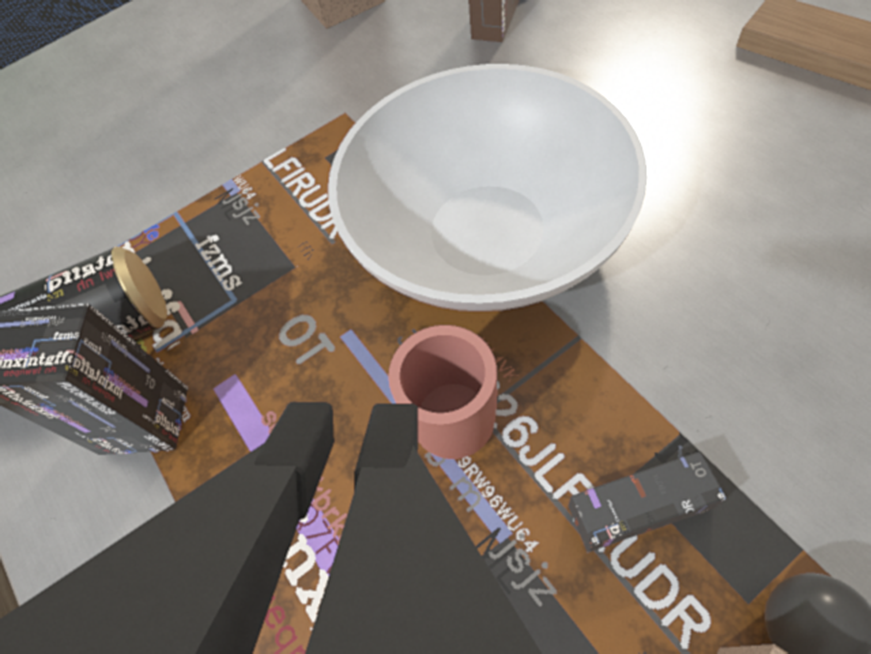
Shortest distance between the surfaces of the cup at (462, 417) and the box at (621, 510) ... 5 cm
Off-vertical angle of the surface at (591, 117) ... 24 degrees
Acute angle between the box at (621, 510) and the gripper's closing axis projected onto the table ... 18 degrees
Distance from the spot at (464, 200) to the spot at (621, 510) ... 22 cm
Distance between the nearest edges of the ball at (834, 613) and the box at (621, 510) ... 4 cm
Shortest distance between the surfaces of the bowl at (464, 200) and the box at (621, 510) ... 9 cm
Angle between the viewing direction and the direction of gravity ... 30 degrees
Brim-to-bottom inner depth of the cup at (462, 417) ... 5 cm
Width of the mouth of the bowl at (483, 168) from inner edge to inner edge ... 17 cm
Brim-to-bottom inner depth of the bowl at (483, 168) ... 5 cm
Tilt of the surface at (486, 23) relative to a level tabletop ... 90 degrees
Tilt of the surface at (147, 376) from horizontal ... 90 degrees
